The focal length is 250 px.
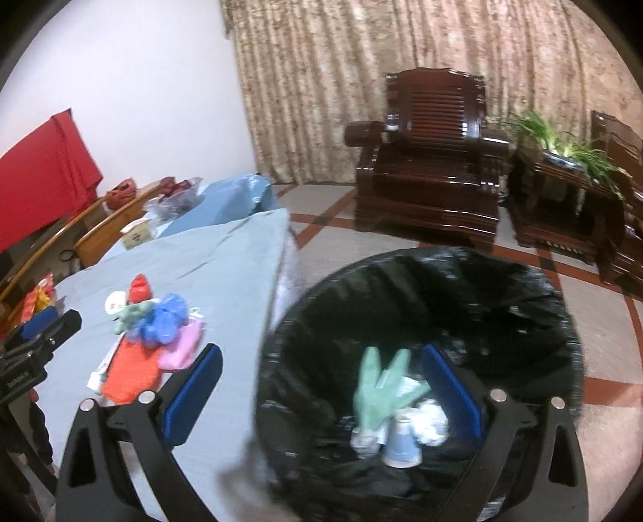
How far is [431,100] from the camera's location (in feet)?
4.096

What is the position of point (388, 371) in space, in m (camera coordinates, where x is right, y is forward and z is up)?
(0.092, 0.315, -0.135)

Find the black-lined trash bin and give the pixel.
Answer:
(555,304)

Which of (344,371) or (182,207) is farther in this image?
(182,207)

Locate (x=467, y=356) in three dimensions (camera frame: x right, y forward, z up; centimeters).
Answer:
(22.1, 31.4, -12.6)

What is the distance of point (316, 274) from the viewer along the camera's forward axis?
46.92 inches

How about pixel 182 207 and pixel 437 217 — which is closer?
pixel 182 207

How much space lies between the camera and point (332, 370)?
0.972 feet

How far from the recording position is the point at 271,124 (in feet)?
7.073

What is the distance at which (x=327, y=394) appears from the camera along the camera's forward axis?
27.5cm

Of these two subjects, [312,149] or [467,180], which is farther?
[312,149]

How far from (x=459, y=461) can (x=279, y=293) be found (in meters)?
0.326

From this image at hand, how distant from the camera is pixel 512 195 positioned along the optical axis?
129.1 cm

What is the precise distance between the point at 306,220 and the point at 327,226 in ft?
0.654

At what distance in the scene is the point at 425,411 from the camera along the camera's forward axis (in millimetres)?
245

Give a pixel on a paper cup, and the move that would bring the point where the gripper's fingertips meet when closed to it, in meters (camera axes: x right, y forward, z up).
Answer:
(402, 441), offset (0.097, 0.110, -0.169)

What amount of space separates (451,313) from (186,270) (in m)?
0.490

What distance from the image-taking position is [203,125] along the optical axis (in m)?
1.812

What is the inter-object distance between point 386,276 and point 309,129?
7.167ft
